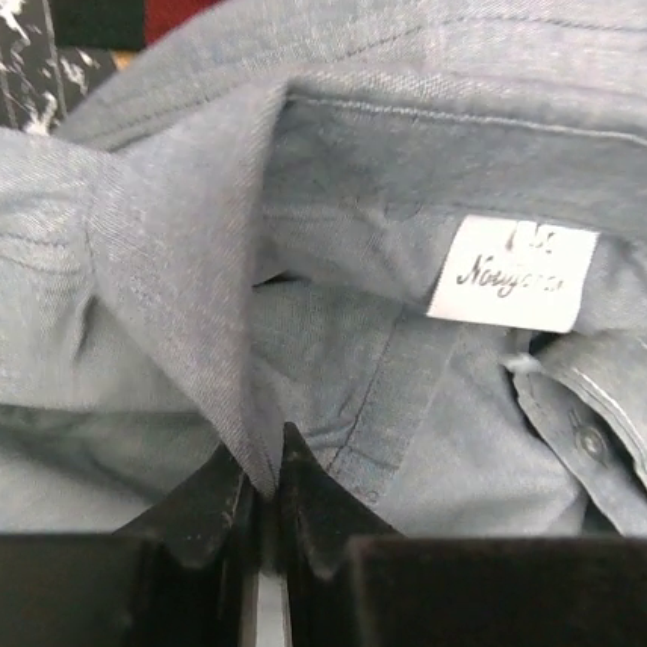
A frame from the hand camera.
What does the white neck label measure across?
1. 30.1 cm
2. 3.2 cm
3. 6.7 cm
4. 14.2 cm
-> 2
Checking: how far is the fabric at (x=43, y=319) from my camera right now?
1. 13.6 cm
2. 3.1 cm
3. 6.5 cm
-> 1
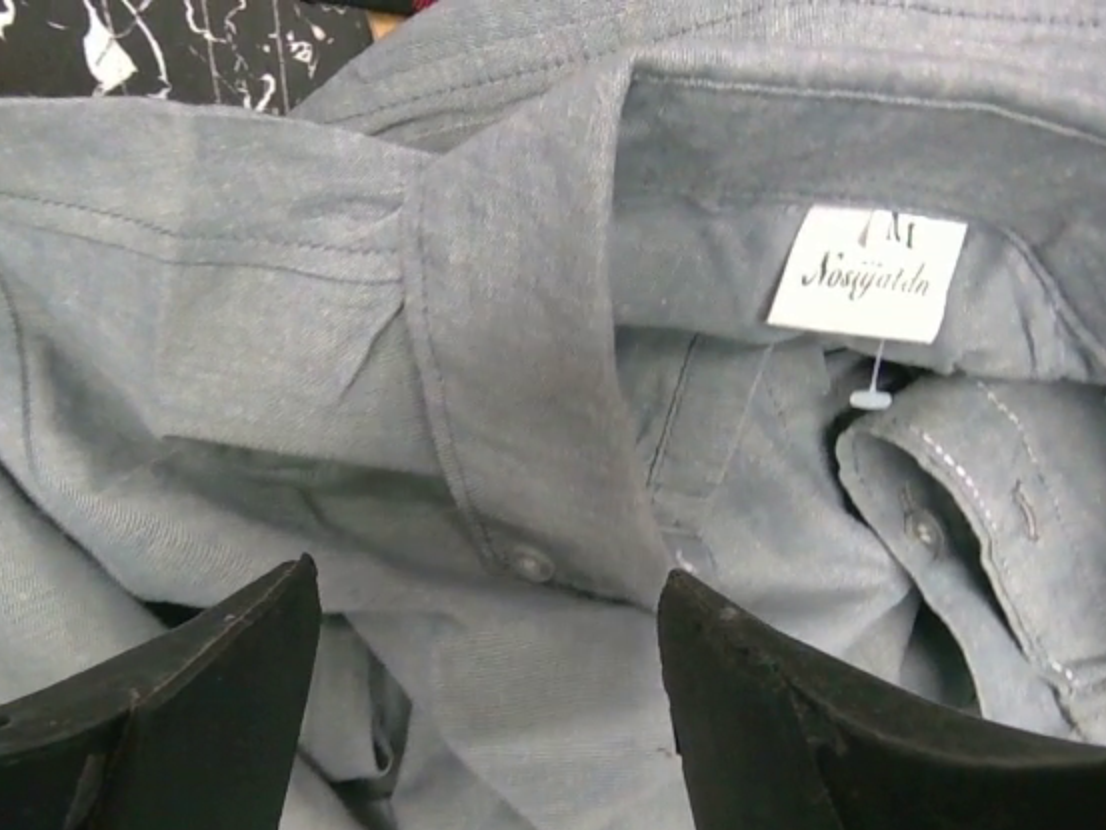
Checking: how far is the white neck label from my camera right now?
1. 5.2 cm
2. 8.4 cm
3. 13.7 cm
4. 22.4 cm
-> 3
